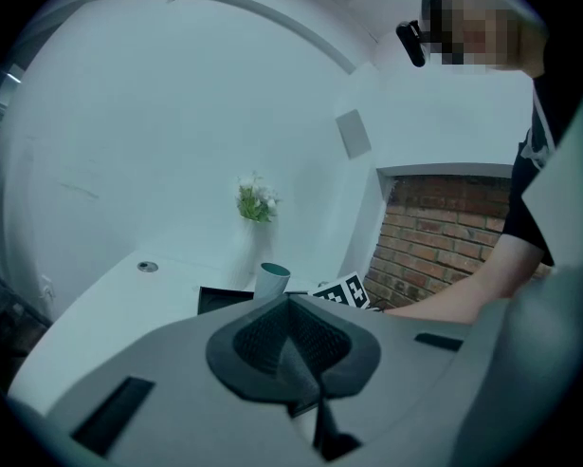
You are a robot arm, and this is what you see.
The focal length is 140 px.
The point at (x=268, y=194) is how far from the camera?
16.6 in
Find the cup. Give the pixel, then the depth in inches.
(x=271, y=280), 12.0 in
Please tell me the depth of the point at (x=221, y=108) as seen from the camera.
15.2 in
